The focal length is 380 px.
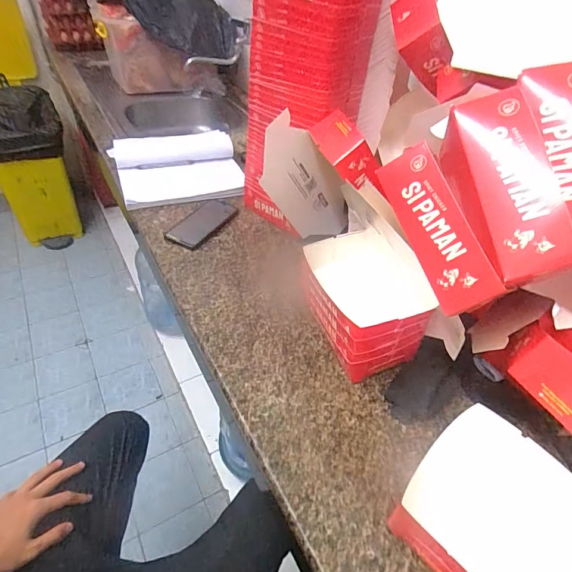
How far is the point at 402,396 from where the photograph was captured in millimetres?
550

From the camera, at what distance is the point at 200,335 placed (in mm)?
614

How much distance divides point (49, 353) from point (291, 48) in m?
1.537

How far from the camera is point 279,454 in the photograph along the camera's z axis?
483 mm

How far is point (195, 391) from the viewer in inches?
57.71

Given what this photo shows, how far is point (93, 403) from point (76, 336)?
377 millimetres

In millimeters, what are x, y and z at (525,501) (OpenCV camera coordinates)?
(248, 224, 396)

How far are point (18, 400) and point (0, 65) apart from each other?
160.6 centimetres

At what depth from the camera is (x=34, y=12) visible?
6.171 feet

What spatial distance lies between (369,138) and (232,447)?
0.953 m

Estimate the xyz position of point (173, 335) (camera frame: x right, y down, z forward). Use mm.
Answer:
(-486, 213, 1651)

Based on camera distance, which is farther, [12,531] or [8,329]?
[8,329]

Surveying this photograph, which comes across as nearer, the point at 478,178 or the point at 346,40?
the point at 478,178

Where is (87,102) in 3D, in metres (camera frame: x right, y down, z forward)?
(-0.717, -0.665, 1.381)

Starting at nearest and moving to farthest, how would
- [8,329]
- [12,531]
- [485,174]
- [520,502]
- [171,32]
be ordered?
[485,174] → [520,502] → [12,531] → [171,32] → [8,329]

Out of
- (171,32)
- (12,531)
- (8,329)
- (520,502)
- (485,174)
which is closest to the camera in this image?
(485,174)

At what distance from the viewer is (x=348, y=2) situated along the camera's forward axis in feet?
1.785

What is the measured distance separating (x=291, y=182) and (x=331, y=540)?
54.9cm

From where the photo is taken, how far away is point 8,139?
5.421 ft

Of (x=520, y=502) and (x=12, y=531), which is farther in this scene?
(x=12, y=531)

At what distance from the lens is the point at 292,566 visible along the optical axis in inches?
40.98

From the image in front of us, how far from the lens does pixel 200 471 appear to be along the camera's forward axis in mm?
1289

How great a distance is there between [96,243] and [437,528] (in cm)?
222.3
